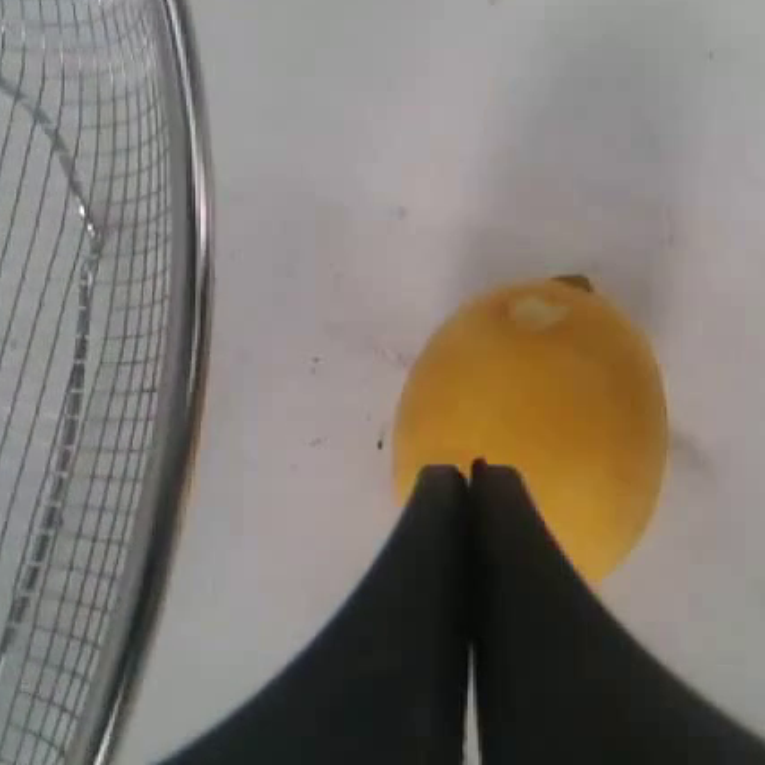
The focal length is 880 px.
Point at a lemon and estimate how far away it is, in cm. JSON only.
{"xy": [538, 398], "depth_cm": 16.0}
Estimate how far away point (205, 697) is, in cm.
20.0
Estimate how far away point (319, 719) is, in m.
0.064
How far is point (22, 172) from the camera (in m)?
0.228
